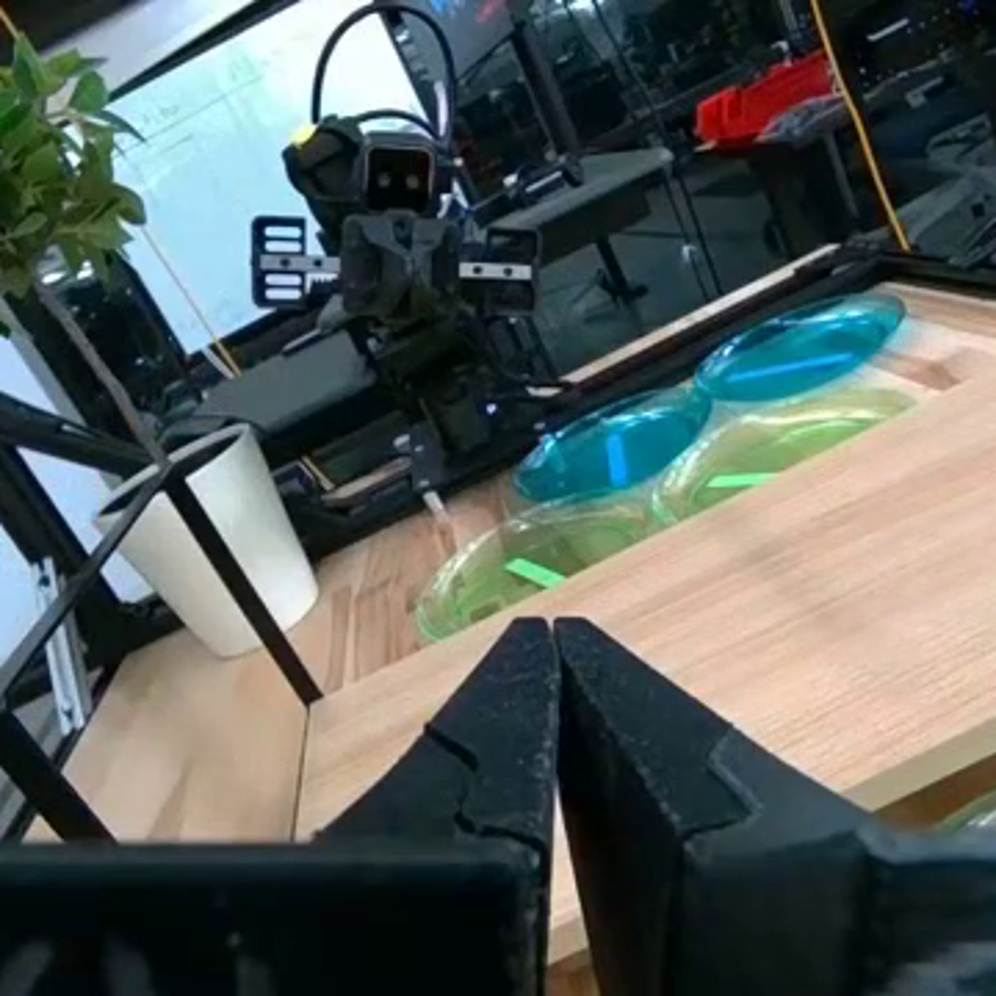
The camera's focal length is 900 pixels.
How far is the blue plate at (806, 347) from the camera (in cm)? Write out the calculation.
Physical size ≈ 15.0 cm
Opposite edges: (700, 387), (903, 313)
Apparent size = √((903 − 700)² + (387 − 313)²) = 216 px
Distance from the camera = focal length × physical size ÷ apparent size = 900 × 15.0 ÷ 216 = 62.5 cm
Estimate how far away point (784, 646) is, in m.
0.320
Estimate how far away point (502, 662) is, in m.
0.090
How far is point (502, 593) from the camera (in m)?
0.561
